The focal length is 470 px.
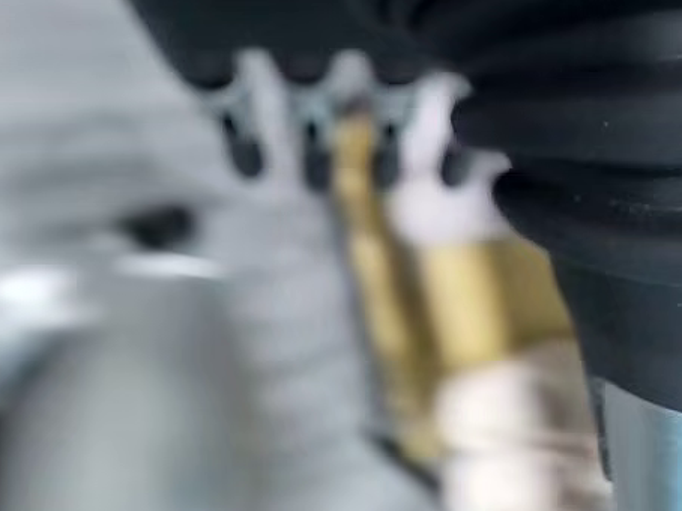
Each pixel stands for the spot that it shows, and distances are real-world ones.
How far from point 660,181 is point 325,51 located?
6.2cm

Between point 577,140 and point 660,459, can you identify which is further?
point 660,459

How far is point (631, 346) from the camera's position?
8.5cm

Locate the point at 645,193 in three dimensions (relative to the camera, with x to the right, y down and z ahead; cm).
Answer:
(4.3, -0.9, 6.4)

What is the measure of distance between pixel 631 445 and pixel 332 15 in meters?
0.111

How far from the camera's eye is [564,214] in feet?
0.237

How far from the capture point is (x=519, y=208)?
3.12 inches

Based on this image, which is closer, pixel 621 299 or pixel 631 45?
pixel 631 45

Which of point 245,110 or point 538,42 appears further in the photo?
point 245,110

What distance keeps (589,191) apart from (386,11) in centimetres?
4.2

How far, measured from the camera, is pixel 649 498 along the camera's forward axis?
111 millimetres

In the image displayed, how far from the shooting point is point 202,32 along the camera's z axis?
3.61 inches

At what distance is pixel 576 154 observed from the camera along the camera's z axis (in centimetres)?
6.3

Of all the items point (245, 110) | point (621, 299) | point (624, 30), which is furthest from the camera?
point (245, 110)

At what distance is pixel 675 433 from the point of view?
0.092 m

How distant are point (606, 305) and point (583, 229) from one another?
22 millimetres

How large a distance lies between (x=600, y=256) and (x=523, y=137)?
22 mm

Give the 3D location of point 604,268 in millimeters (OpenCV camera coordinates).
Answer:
(41, 2, 70)

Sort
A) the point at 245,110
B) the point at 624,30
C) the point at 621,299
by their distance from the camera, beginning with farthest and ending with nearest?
the point at 245,110 → the point at 621,299 → the point at 624,30

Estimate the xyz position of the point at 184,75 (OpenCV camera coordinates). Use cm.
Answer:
(-3.4, -3.9, 10.7)

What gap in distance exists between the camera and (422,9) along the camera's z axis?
7.0 cm

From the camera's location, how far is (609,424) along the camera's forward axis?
0.352ft

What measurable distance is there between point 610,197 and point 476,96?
25 mm
